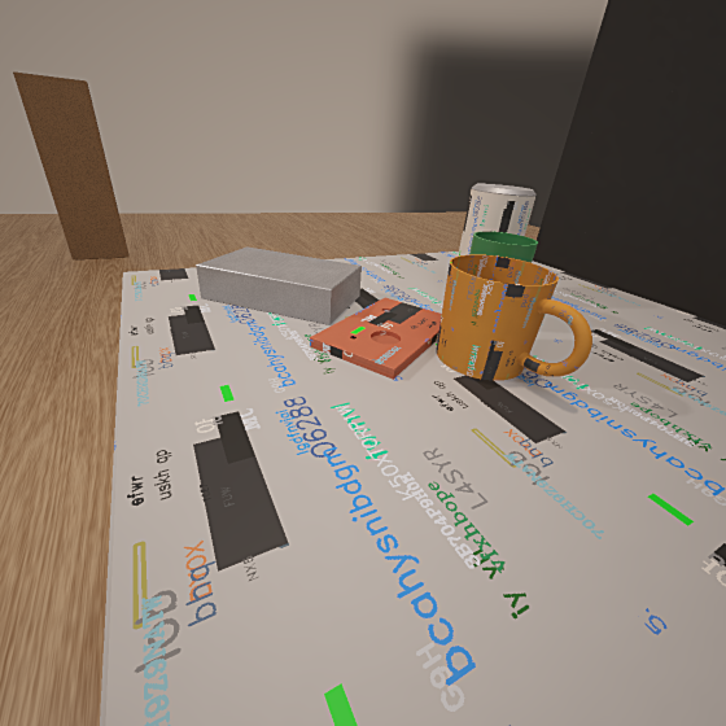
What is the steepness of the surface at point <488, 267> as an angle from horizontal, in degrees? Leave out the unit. 88
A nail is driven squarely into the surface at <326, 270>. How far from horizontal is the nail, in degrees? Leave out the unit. 90
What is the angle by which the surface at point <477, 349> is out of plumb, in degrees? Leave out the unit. 2
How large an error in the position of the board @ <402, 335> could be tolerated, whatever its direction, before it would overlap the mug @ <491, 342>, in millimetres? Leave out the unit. 4
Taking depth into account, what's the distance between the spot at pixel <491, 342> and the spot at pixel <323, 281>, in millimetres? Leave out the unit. 165
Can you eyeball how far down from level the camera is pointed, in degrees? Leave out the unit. 30
